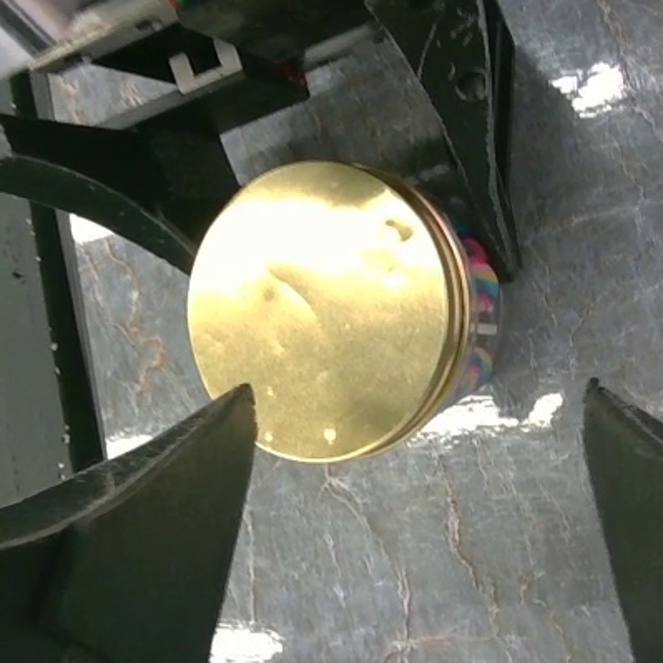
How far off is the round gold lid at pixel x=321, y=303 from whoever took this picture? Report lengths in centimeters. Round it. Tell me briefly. The distance between the lens and the round gold lid at pixel x=321, y=303 is 17 centimeters.
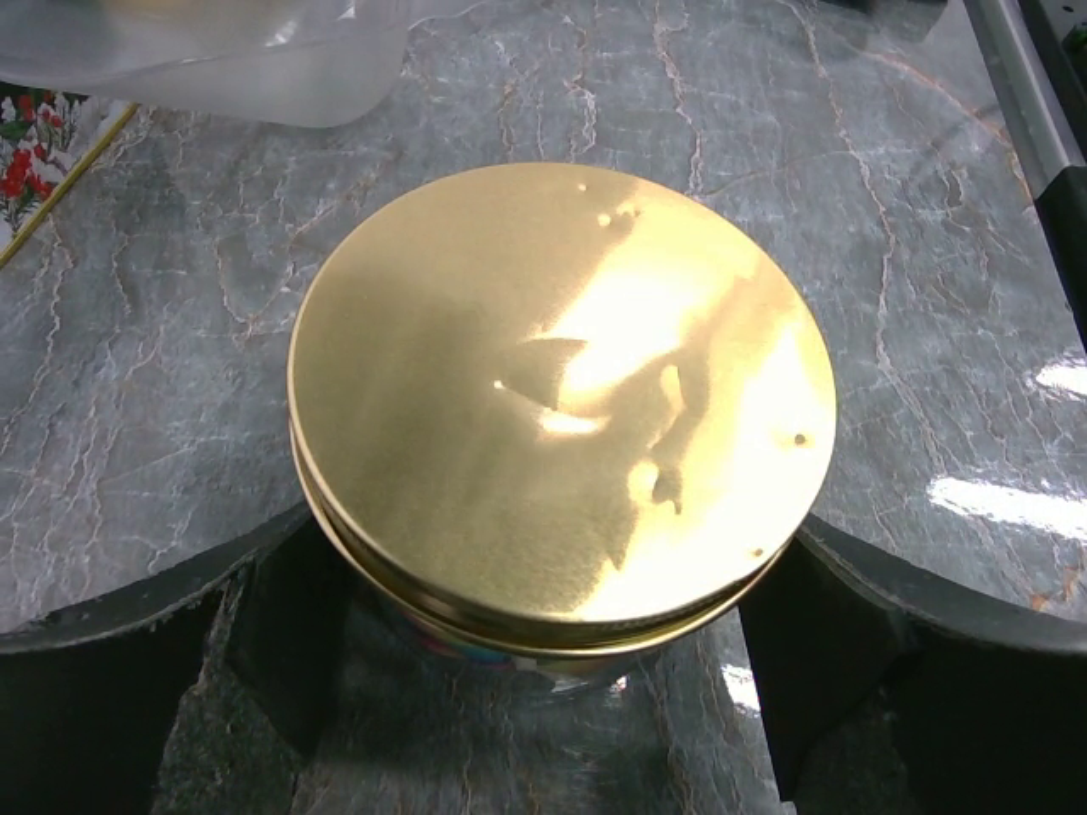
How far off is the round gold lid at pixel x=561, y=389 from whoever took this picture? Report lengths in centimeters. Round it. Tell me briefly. The distance between the lens and the round gold lid at pixel x=561, y=389 is 9 centimeters.
